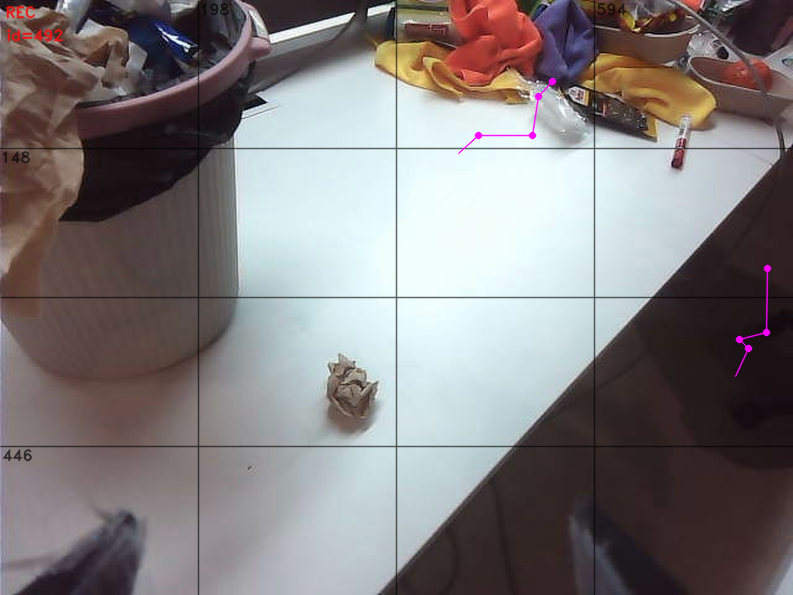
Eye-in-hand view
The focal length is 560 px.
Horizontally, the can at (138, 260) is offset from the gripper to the left.
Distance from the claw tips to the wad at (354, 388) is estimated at 37.7 centimeters.
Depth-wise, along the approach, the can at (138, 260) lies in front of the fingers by 27.7 centimeters.
